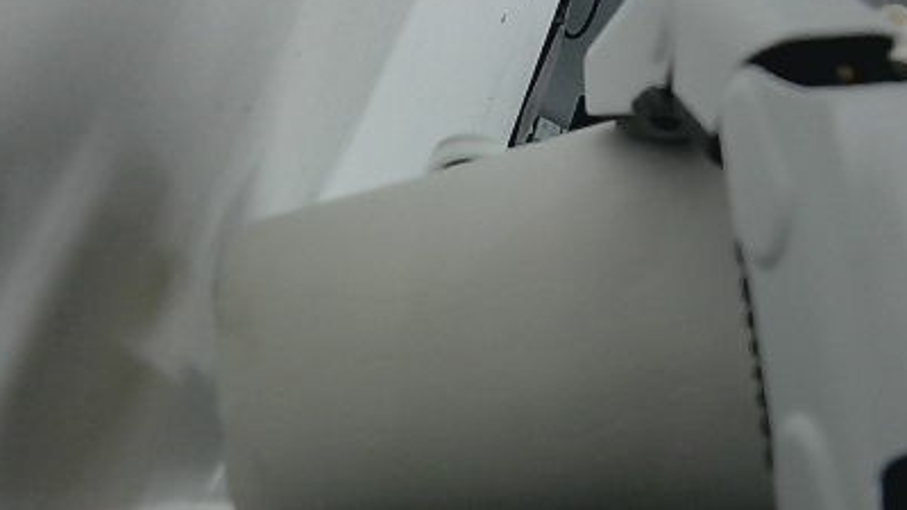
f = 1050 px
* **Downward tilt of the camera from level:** 7°
